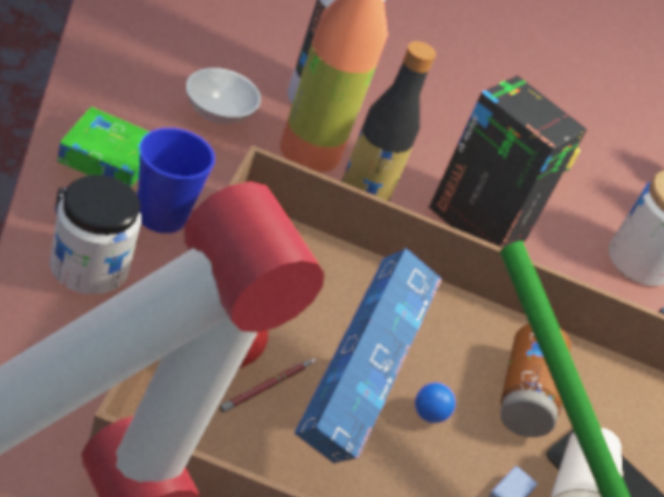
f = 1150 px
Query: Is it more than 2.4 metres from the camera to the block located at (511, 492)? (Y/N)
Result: N
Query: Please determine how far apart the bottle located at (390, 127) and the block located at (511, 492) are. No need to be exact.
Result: 0.4 metres
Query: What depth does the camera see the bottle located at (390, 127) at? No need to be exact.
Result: 1.2 metres
